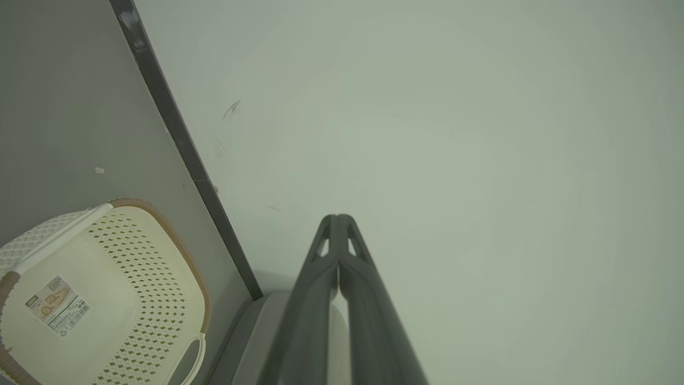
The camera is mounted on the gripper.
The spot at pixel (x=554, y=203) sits 19 in from the camera.
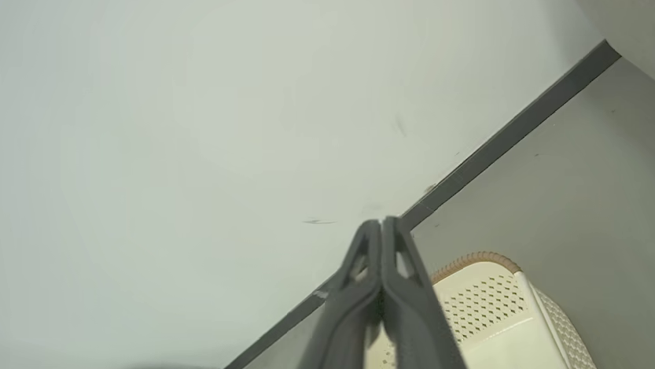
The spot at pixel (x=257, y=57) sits 21 in from the camera.
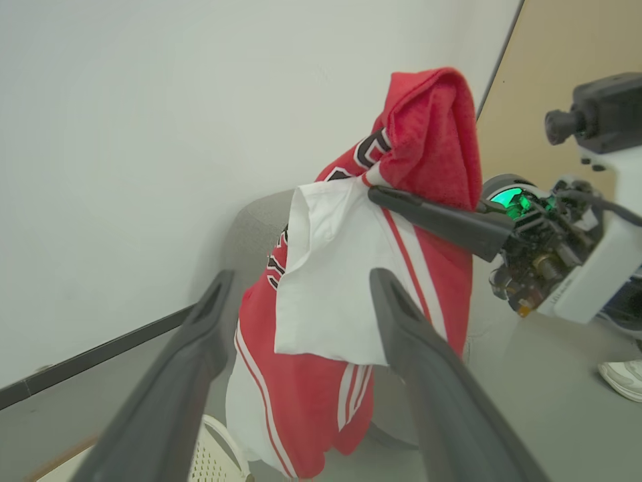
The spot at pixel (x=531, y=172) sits 62 in from the camera.
